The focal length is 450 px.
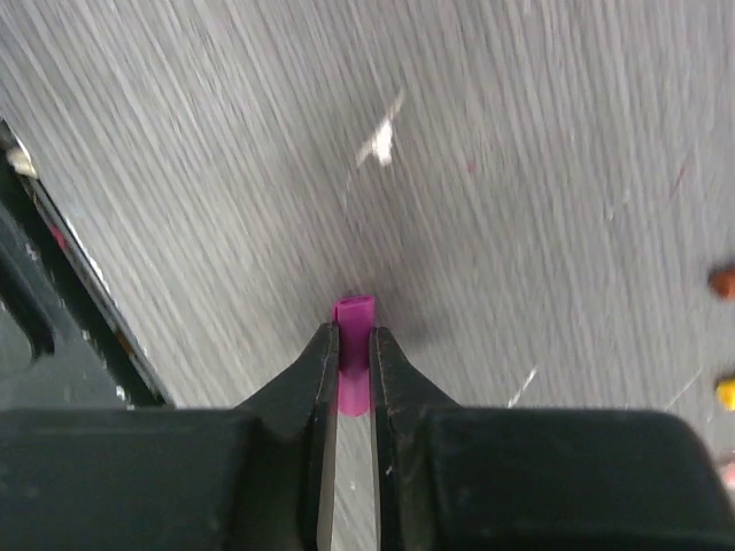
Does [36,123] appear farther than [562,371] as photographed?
No

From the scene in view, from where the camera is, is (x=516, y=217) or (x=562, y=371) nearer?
(x=516, y=217)

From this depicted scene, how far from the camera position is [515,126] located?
133 millimetres

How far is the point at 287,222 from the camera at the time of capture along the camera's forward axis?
140mm

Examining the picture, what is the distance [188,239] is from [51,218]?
0.149 ft

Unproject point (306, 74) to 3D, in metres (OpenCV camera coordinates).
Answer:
(-0.015, -0.058, 0.126)

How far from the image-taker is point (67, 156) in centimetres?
13.1

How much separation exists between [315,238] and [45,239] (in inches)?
3.42

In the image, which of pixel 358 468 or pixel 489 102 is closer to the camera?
pixel 489 102

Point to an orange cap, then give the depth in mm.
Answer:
(724, 281), 147 mm

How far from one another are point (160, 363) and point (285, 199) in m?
0.074

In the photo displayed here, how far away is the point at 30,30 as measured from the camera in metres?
0.120

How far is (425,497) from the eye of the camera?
0.043m

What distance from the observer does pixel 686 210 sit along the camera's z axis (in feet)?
0.470

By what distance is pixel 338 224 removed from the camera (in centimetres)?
14.1

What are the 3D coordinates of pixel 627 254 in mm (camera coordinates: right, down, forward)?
(88, -9, 148)

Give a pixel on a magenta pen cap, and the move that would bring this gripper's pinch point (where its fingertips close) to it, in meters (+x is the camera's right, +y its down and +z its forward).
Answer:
[353, 312], offset (0.000, -0.008, -0.012)

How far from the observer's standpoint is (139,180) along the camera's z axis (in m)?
0.134

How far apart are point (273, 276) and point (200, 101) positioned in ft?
0.183

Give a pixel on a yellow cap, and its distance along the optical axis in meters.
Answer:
[727, 394], 0.163 meters
